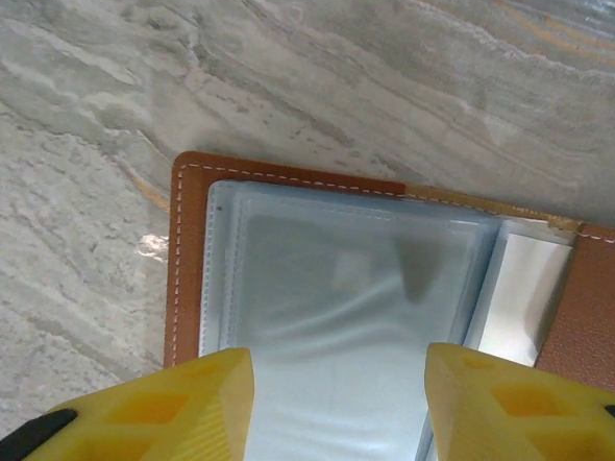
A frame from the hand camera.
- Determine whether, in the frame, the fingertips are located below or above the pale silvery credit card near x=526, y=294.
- below
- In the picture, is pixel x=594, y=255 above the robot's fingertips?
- yes
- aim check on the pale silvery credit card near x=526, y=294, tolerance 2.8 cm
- no
